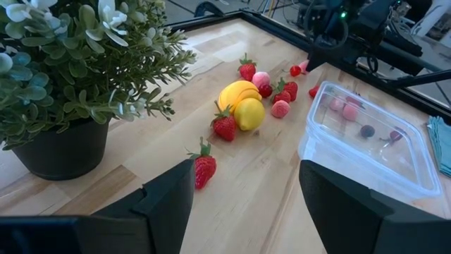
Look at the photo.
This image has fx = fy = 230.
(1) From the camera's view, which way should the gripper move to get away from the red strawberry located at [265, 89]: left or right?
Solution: left
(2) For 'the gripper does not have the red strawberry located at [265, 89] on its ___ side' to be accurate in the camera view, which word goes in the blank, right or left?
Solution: left
